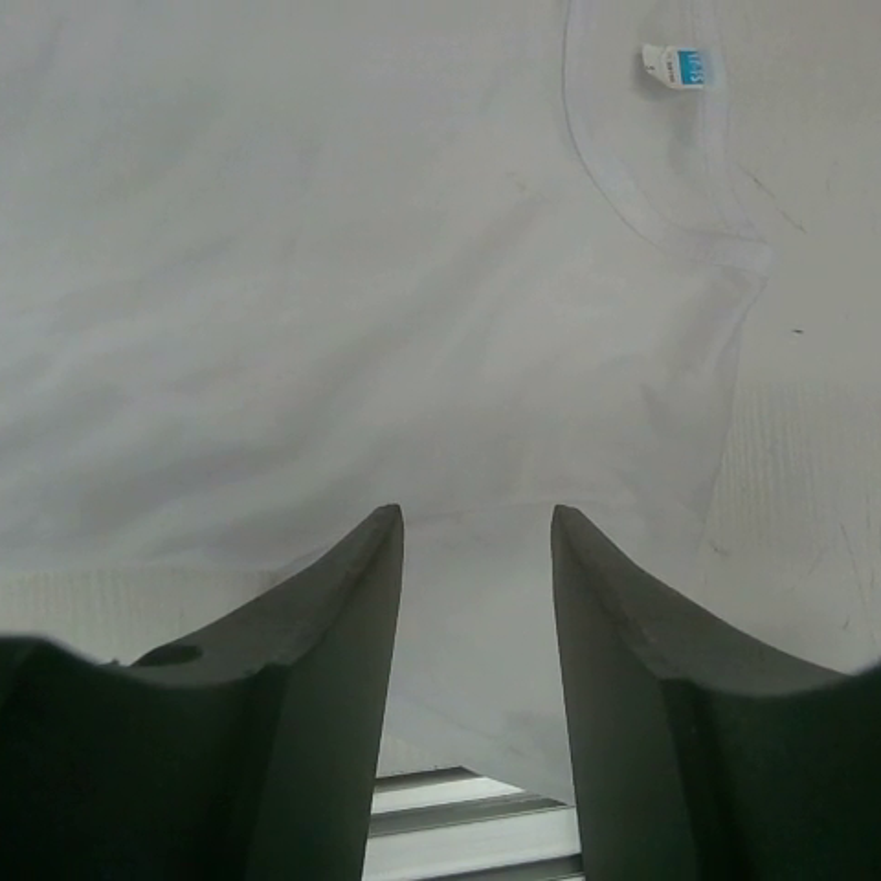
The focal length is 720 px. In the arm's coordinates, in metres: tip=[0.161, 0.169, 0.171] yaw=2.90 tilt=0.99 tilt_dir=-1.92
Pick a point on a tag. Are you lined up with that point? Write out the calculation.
Tag: pixel (678, 65)
Spot straight below the gripper: (417, 528)
Gap right in the image ≈ 0.119 m
Gap up in the image ≈ 0.214 m
Image right, in the arm's axes = (cos(yaw), sin(yaw)) = (cos(2.90), sin(2.90)) = (-0.971, 0.239)
Image up, in the arm's axes = (-sin(yaw), cos(yaw)) = (-0.239, -0.971)
Move = gap right × image right + gap up × image up = 0.119 × (-0.971, 0.239) + 0.214 × (-0.239, -0.971) = (-0.167, -0.179) m
New position = tip + move = (0.161, 0.169) + (-0.167, -0.179) = (-0.006, -0.010) m
Length of the move = √((-0.167)² + (-0.179)²) = 0.245 m
Lined up (within 0.02 m)? 0.245 ≥ 0.02, so no
